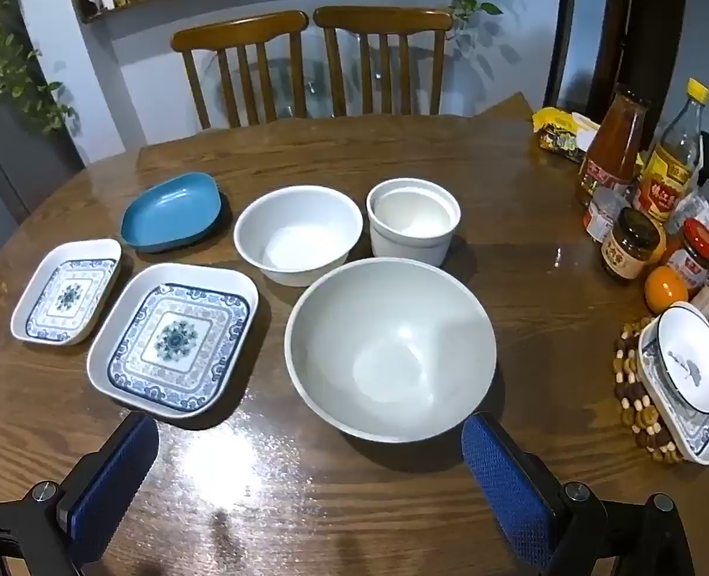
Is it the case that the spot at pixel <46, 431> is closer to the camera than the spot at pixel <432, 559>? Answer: no
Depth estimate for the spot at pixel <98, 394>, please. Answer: approx. 25.4 centimetres
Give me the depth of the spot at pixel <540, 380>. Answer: approx. 27.0 centimetres
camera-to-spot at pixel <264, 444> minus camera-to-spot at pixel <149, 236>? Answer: approx. -14.2 centimetres
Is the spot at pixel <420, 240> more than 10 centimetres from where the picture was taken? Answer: yes
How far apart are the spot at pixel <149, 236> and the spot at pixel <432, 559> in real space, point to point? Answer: approx. 43.2 centimetres
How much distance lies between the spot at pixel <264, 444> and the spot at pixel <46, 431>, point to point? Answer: approx. 21.9 centimetres
